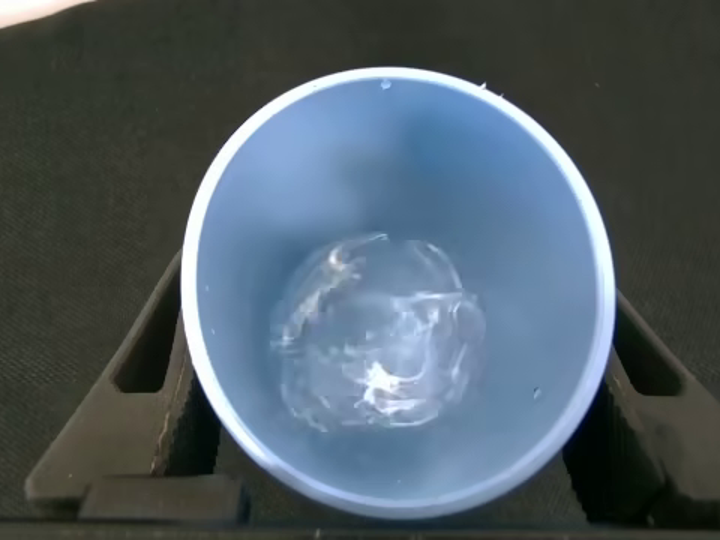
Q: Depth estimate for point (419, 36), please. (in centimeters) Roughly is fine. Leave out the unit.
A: 23
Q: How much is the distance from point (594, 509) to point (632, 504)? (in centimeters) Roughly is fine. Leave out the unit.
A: 1
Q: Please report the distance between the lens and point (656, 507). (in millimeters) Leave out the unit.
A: 73
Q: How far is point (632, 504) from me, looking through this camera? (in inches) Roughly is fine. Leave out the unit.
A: 3
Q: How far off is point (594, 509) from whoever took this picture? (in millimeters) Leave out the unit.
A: 86
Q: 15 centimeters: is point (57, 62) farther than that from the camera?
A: Yes
